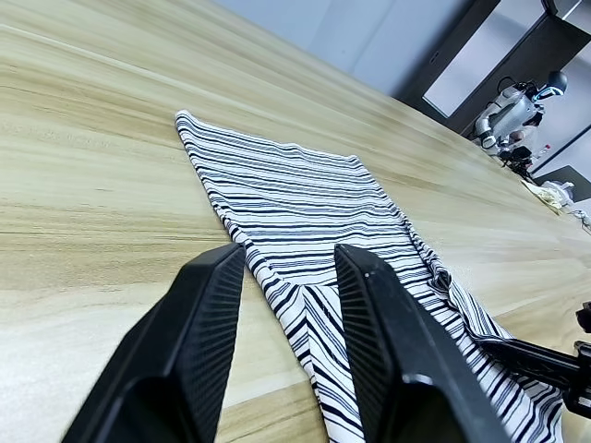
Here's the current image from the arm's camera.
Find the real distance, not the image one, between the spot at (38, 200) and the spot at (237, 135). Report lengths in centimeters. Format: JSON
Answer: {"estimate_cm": 20.8}
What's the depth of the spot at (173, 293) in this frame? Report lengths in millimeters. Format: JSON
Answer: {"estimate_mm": 67}
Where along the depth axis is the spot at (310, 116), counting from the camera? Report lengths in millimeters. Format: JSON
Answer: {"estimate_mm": 493}
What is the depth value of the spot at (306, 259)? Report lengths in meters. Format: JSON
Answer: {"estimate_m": 0.254}
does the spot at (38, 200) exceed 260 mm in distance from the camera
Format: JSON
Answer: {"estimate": false}
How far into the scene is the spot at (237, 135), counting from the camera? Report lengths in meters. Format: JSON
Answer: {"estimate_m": 0.331}
